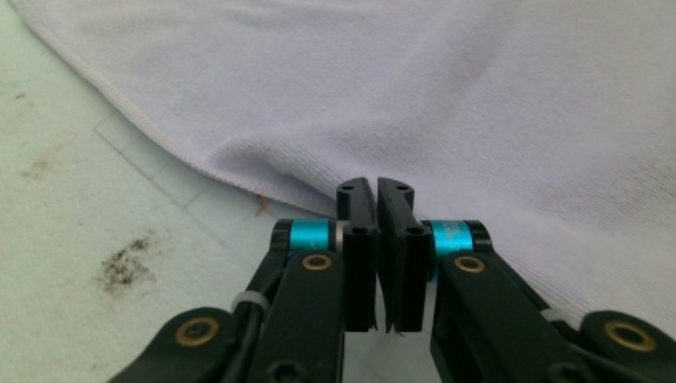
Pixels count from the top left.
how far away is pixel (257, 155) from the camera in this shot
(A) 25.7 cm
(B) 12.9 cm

B

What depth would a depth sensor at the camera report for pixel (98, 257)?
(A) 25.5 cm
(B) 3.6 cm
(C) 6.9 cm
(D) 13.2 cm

D

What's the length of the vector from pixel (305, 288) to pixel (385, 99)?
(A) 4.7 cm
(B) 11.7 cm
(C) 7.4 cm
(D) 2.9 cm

B

